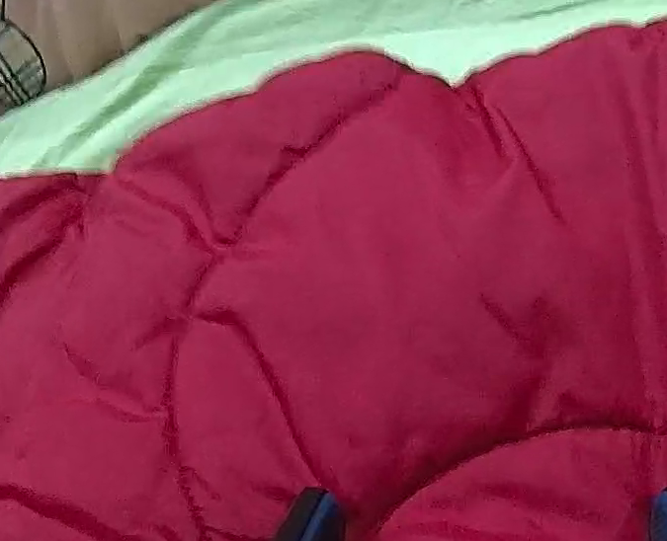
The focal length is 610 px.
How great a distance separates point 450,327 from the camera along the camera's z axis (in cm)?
12.6

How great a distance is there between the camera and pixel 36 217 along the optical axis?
254mm

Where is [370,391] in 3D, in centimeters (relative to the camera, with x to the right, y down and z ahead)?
(0.7, 2.5, 12.6)

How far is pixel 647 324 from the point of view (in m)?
0.115

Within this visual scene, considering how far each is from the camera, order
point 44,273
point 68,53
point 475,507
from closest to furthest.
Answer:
point 475,507
point 44,273
point 68,53

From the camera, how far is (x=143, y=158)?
220 millimetres

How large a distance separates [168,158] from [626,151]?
150 millimetres

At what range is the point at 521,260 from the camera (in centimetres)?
12.8

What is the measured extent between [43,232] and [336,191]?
15.2cm

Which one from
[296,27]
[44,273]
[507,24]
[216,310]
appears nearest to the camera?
[216,310]

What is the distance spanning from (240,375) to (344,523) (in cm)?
4.5

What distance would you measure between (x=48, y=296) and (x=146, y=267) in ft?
0.169

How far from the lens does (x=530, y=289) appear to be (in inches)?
4.91

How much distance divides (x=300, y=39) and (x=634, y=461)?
0.417 meters

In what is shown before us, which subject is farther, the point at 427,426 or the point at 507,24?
the point at 507,24

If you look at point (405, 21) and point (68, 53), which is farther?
point (68, 53)

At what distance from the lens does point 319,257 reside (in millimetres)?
150

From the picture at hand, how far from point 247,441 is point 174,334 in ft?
0.148

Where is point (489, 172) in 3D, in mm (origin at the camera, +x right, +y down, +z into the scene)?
(38, -25, 148)

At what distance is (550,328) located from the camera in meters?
0.121

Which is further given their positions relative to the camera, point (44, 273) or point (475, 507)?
point (44, 273)

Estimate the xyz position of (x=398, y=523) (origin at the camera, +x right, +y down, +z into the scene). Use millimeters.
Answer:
(11, 50, 113)

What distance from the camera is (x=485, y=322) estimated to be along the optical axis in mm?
124
